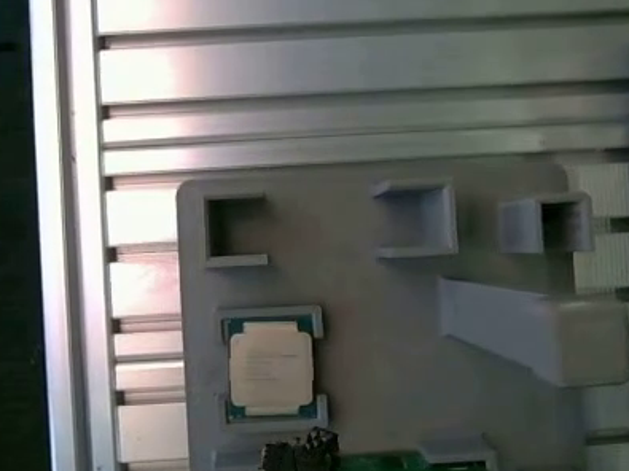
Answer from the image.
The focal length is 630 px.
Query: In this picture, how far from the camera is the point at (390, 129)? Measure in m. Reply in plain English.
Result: Estimated at 0.361 m.
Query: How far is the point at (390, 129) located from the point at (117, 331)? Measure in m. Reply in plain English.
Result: Best guess: 0.192 m.
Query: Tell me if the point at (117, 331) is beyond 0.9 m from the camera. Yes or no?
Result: no
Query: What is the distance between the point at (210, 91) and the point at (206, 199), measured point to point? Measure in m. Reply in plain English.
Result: That's roughly 0.076 m.
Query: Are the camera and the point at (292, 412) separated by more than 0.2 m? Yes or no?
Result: yes
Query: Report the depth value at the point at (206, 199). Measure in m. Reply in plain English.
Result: I'd say 0.308 m.
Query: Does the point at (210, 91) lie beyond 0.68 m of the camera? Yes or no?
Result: no
